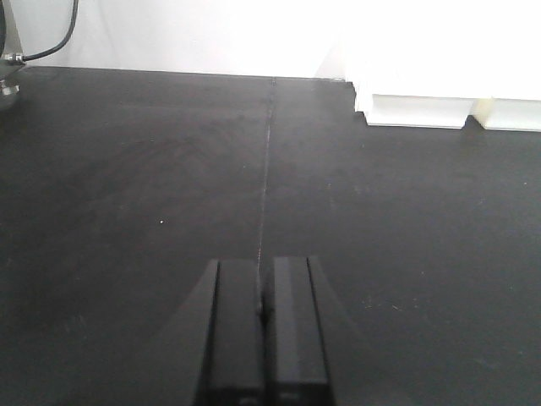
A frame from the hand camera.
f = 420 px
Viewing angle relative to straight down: 55°
